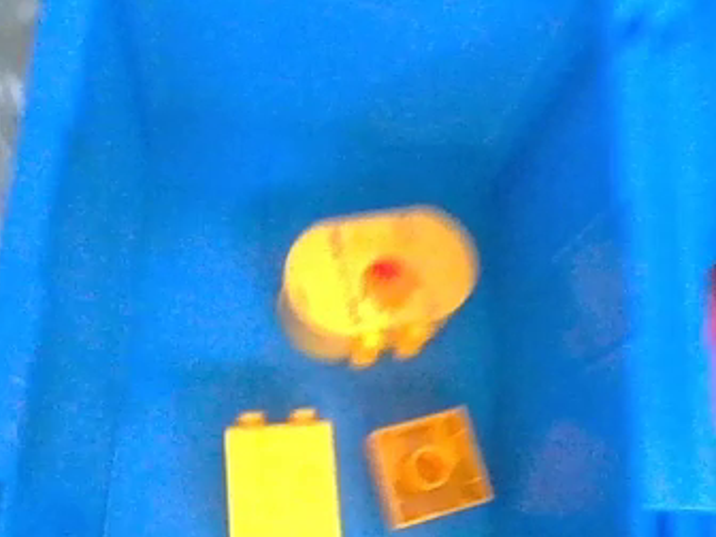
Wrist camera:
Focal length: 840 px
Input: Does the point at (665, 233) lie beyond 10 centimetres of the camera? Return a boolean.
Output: True
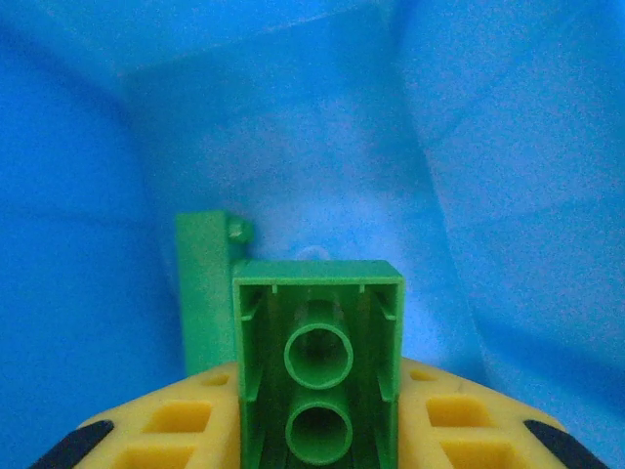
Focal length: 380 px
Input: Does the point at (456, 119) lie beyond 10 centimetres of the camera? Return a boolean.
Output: True
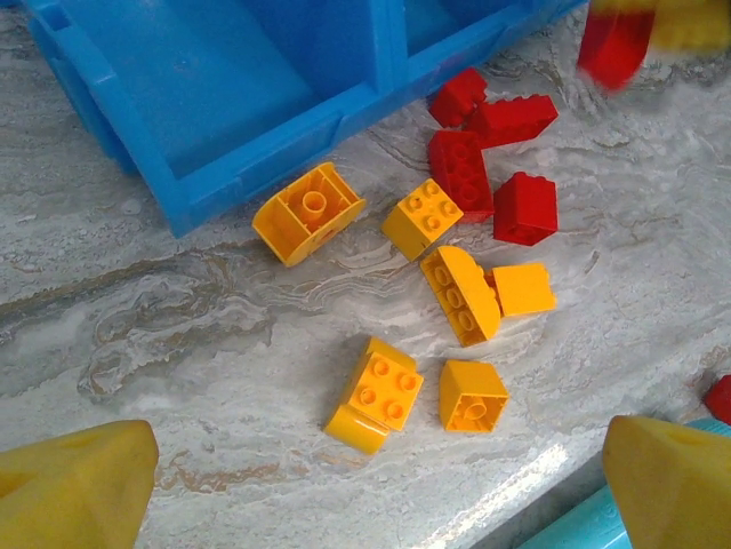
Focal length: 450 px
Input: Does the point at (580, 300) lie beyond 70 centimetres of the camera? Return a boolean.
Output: False
